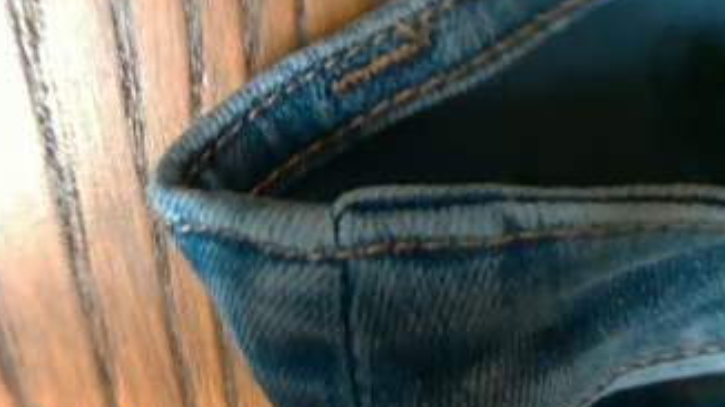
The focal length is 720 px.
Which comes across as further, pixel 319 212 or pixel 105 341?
pixel 105 341

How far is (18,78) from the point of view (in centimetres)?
8.1

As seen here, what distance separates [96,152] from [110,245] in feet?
0.04

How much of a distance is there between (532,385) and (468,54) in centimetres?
3.9

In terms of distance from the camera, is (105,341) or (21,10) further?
(105,341)

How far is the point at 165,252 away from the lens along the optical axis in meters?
0.09

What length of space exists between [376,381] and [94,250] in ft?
0.13

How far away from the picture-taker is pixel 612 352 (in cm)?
8.8

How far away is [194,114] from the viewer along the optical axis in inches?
3.29

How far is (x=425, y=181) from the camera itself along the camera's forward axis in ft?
0.27

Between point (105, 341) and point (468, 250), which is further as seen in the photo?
point (105, 341)

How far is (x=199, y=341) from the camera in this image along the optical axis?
0.10 m

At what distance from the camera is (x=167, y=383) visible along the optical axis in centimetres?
10.2

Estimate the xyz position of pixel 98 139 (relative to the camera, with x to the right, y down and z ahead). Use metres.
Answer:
(-0.030, -0.007, 0.084)

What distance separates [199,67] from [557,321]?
49mm

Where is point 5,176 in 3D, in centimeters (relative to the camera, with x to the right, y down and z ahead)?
(-4.2, -0.3, 8.7)

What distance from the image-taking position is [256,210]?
0.08 meters

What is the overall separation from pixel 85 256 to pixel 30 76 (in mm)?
23

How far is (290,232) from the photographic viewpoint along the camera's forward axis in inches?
3.02

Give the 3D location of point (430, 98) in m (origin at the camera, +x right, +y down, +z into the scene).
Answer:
(0.007, -0.011, 0.079)
